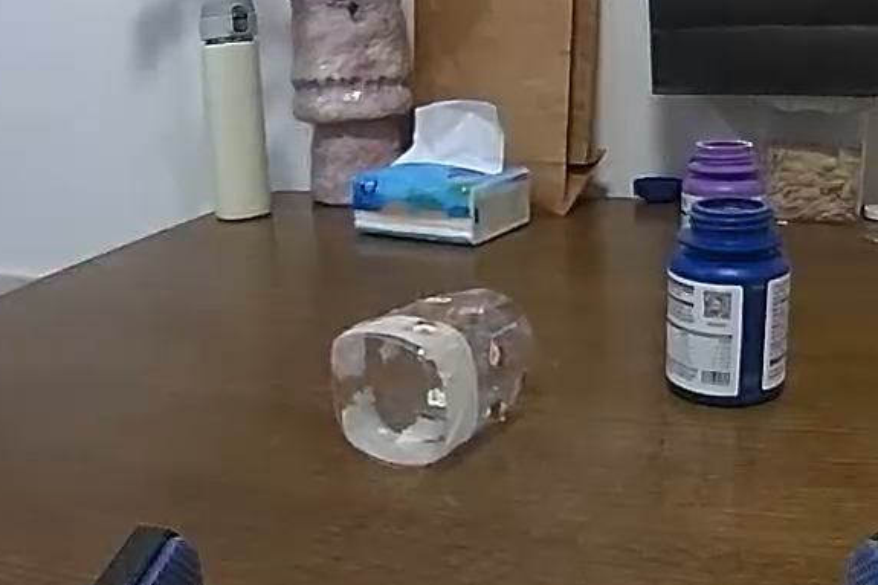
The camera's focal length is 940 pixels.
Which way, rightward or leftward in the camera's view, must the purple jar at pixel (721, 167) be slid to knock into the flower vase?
Leftward.
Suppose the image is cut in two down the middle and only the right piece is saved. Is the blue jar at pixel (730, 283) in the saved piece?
Yes.
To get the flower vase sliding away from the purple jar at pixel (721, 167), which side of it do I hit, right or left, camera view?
Right.
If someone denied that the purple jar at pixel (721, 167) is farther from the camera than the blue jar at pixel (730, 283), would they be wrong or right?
Wrong.
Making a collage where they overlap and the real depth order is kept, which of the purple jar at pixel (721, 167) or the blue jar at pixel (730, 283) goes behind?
The purple jar.
